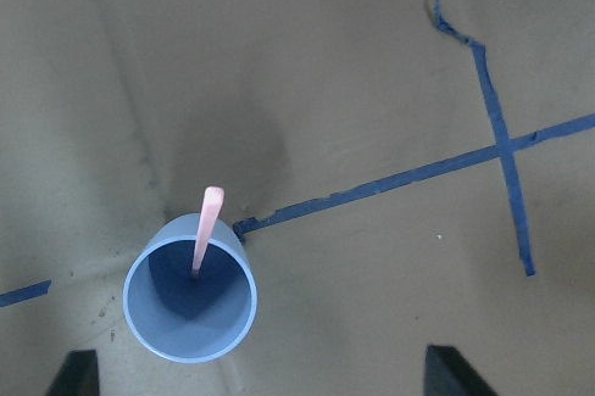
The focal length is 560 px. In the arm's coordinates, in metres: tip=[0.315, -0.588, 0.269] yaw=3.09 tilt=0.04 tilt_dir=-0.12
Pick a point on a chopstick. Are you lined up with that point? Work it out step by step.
Chopstick: at (207, 221)
Spot straight below the gripper: (249, 204)
Gap right in the image ≈ -0.025 m
Gap up in the image ≈ 0.008 m, ignoring height (the point only appears below the landing spot because of the viewpoint)
Image right, in the arm's axes = (cos(yaw), sin(yaw)) = (cos(3.09), sin(3.09)) = (-0.999, 0.052)
Image up, in the arm's axes = (-sin(yaw), cos(yaw)) = (-0.052, -0.999)
Move = gap right × image right + gap up × image up = -0.025 × (-0.999, 0.052) + 0.008 × (-0.052, -0.999) = (0.025, -0.009) m
New position = tip + move = (0.315, -0.588) + (0.025, -0.009) = (0.340, -0.597) m
Distance to move = √(0.025² + (-0.009)²) = 0.027 m
Lined up (within 0.02 m)? 0.027 ≥ 0.02, so no
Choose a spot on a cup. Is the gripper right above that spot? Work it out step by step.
Cup: at (188, 302)
Spot straight below the gripper: (249, 204)
Gap right in the image ≈ -0.045 m
Gap up in the image ≈ -0.064 m
Image right, in the arm's axes = (cos(yaw), sin(yaw)) = (cos(3.09), sin(3.09)) = (-0.999, 0.052)
Image up, in the arm's axes = (-sin(yaw), cos(yaw)) = (-0.052, -0.999)
Move = gap right × image right + gap up × image up = -0.045 × (-0.999, 0.052) + (-0.064) × (-0.052, -0.999) = (0.048, 0.062) m
New position = tip + move = (0.315, -0.588) + (0.048, 0.062) = (0.363, -0.526) m
Distance to move = √(0.048² + 0.062²) = 0.078 m
Lined up (within 0.02 m)? 0.078 ≥ 0.02, so no
